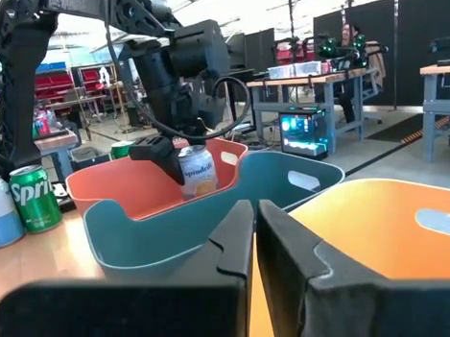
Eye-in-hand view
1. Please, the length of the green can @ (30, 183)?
4.9 inches
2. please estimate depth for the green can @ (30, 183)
22.5 inches
